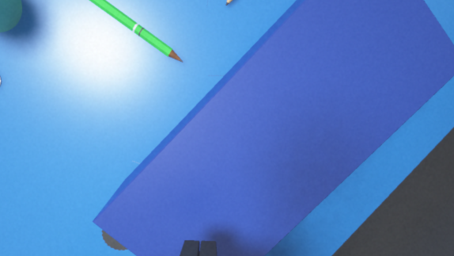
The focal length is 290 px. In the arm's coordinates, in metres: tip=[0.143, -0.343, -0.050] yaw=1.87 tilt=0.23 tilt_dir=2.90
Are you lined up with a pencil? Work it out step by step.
Pencil: pixel (118, 15)
Going straight down, the gripper lands at: (198, 224)
Error right in the image ≈ -0.068 m
Error up in the image ≈ 0.151 m
Image right, in the arm's axes = (cos(yaw), sin(yaw)) = (cos(1.87), sin(1.87)) = (-0.295, 0.956)
Image up, in the arm's axes = (-sin(yaw), cos(yaw)) = (-0.956, -0.295)
Move = error right * image right + error up * image up = -0.068 * (-0.295, 0.956) + 0.151 * (-0.956, -0.295) = (-0.124, -0.110) m
New position = tip + move = (0.143, -0.343) + (-0.124, -0.110) = (0.019, -0.453) m
Length of the move = sqrt((-0.124)^2 + (-0.110)^2) = 0.166 m
Lined up (within 0.02 m)? 0.166 >= 0.02, so no
